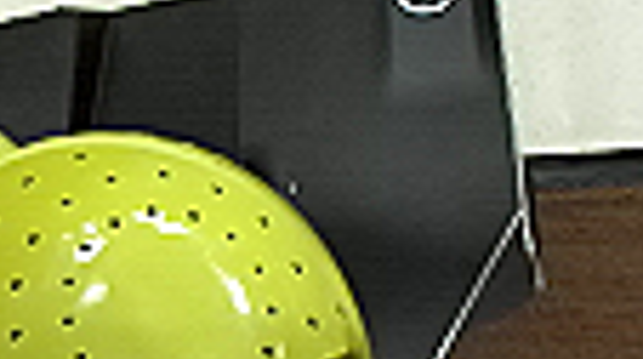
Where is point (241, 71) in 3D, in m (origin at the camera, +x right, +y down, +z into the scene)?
(-0.074, -0.100, 0.466)

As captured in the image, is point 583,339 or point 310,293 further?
point 583,339

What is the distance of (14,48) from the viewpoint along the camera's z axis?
54.9cm

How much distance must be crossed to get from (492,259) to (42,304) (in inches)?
12.64

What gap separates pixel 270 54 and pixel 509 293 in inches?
10.96

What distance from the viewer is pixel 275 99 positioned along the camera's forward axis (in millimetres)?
454

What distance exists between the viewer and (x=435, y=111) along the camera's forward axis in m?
0.42

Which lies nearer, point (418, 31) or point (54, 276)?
point (54, 276)

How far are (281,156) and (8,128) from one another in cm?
31.6

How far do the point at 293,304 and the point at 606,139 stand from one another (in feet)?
2.07

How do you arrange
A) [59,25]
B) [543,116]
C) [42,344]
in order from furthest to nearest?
[543,116], [59,25], [42,344]

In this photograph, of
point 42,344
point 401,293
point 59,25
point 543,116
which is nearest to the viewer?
point 42,344

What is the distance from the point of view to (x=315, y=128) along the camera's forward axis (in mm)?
443

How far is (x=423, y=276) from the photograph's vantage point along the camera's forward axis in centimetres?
40.0

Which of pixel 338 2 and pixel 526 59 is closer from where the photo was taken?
pixel 338 2

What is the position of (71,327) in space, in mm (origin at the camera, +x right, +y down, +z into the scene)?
(-72, 43, 145)

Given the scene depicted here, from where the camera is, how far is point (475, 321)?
1.278 ft

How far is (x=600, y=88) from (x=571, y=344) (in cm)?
30.7

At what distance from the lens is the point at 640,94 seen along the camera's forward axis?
63.1 cm

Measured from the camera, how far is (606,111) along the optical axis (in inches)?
25.43

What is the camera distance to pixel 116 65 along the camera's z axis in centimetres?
55.8

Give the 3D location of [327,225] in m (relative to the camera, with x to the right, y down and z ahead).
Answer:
(0.004, 0.037, 0.427)

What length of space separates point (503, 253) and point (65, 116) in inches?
17.05
